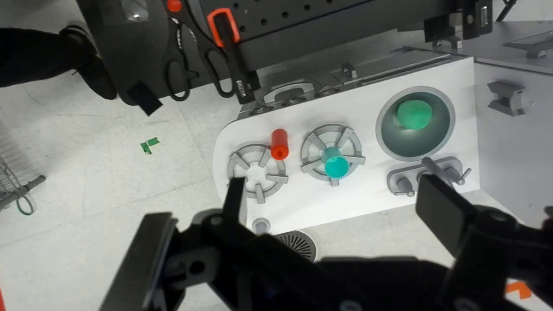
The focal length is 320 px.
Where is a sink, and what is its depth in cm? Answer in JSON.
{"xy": [451, 125], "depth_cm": 69.6}
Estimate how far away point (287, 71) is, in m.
1.04
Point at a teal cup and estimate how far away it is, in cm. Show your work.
Position in the image: (336, 166)
Edge pixels: (325, 148), (343, 177)
Span in pixels = sqrt((343 - 325)^2 + (177 - 148)^2) = 34 px
Physical span ≈ 7.5 cm
Depth = focal length * physical span / span in pixels = 320 * 7.5 / 34 = 70.6 cm
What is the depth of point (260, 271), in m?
0.09
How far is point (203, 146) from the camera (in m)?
1.24
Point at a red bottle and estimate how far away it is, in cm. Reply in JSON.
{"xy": [279, 142], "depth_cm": 64.6}
